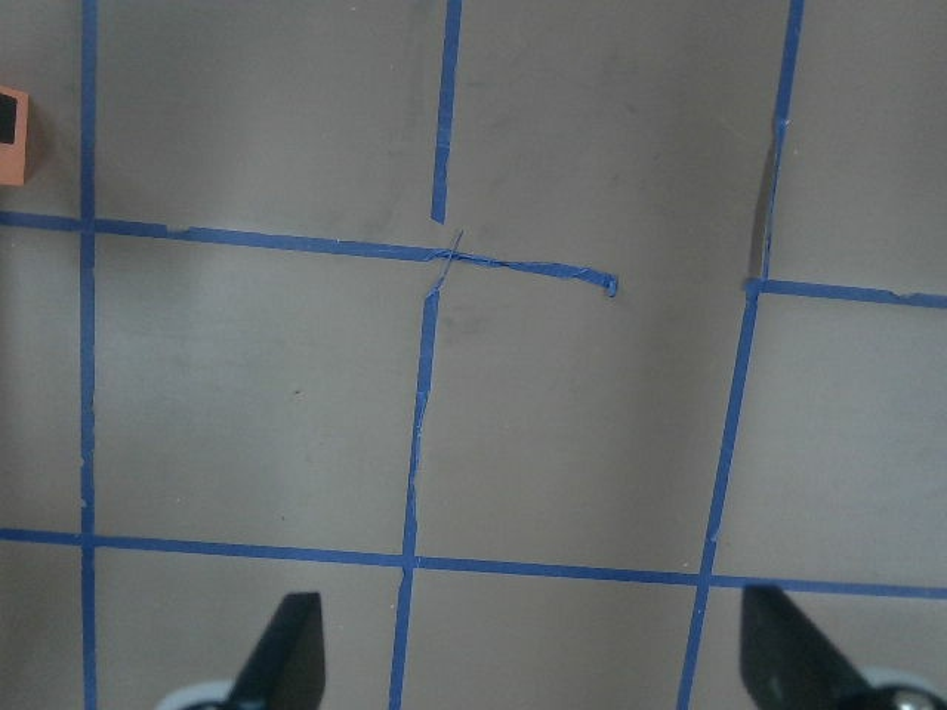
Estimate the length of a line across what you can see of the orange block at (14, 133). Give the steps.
True span: about 6.0 cm
Endpoints: (14, 90), (14, 184)
Span in the image = 184 - 90 = 94 px
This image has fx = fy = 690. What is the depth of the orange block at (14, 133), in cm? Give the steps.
Distance = focal length * true span / span in the image = 690 * 6.0 / 94 = 44.0 cm
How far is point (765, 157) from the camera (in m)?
0.494
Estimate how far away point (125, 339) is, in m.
0.498
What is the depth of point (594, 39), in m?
0.474
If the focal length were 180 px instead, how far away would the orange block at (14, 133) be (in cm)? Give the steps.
Distance = focal length * true span / span in the image = 180 * 6.0 / 94 = 11.5 cm
